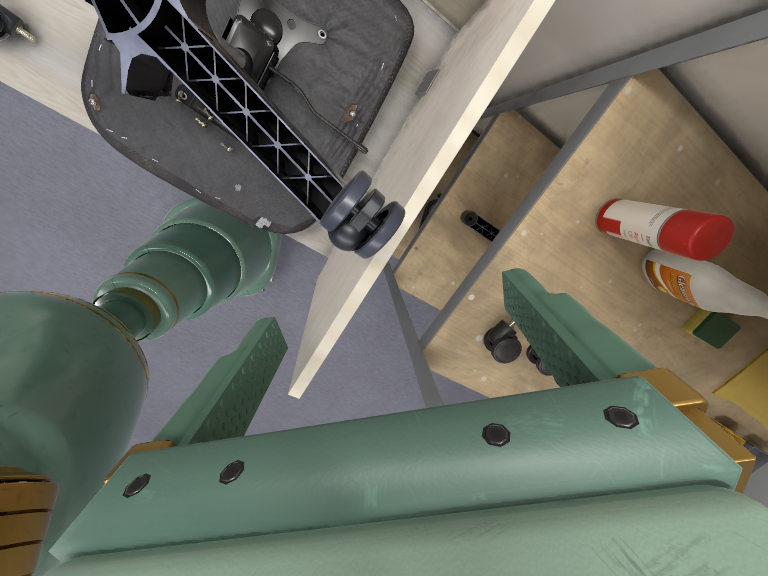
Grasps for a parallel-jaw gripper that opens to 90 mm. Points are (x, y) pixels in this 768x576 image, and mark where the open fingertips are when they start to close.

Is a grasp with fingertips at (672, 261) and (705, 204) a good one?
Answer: Yes

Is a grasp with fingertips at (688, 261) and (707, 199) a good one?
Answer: Yes

